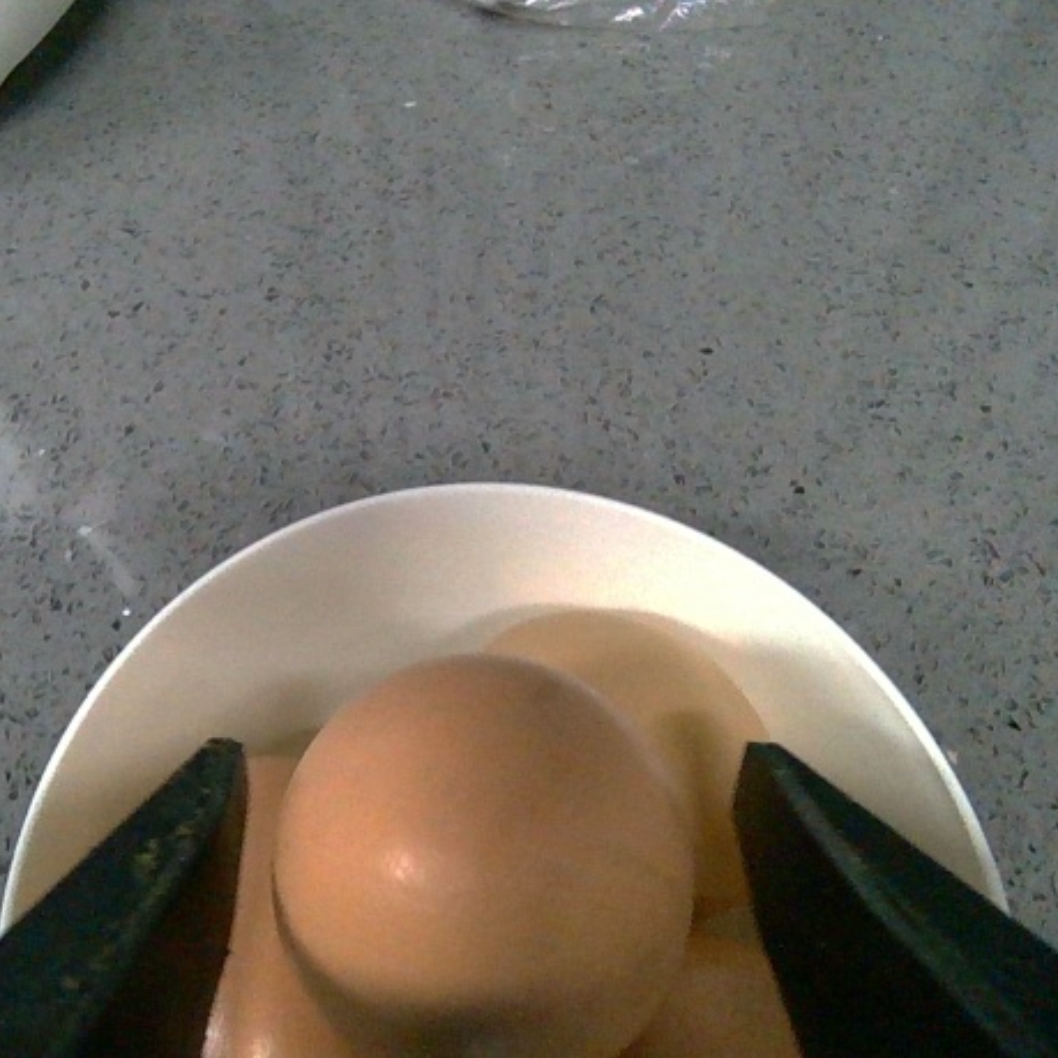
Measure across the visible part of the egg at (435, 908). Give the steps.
True size ~ 3.8 cm
Opposite edges: (310, 987), (661, 767)
Size in the image = sqrt((661 - 310)**2 + (987 - 767)**2) = 414 px
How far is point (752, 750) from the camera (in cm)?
10.5
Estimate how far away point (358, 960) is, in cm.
7.9
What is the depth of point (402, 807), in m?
0.07
